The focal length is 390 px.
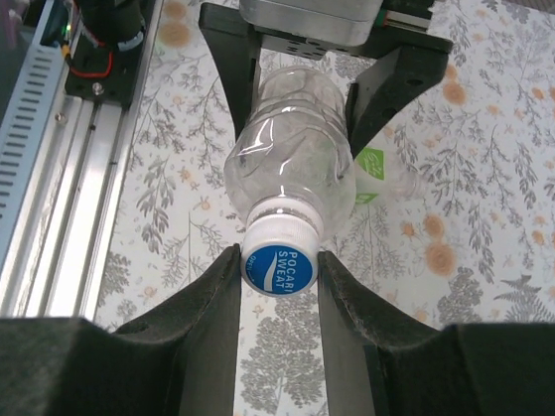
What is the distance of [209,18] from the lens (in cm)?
16.1

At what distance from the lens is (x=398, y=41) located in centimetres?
16.3

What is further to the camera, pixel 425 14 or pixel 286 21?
pixel 425 14

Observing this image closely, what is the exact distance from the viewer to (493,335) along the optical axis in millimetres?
34

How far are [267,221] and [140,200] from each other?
1.017 ft

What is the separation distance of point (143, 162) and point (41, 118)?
11.7cm

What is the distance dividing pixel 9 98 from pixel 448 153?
1.770 ft

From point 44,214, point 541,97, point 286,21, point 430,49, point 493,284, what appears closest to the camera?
point 286,21

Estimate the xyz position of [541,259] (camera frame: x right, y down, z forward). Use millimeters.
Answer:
(354, 69, 511)

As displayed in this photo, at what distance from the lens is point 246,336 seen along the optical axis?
39.7cm

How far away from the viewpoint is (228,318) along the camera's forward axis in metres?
0.111

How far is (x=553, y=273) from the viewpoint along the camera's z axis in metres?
0.508

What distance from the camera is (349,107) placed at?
0.804 feet

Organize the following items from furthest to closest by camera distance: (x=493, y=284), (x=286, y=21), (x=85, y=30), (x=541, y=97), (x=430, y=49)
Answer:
(x=541, y=97)
(x=493, y=284)
(x=85, y=30)
(x=430, y=49)
(x=286, y=21)

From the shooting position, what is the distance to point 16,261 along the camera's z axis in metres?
0.373

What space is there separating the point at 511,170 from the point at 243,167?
1.701 feet

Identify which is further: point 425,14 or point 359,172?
point 359,172

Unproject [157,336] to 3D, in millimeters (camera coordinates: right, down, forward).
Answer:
(-21, 23, 69)

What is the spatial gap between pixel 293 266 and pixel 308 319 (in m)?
0.295

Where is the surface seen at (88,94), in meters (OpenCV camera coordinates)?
(-0.209, -0.126, 0.435)

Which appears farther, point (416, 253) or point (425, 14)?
point (416, 253)

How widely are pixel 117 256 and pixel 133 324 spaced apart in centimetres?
34.3

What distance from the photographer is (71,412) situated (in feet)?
0.123
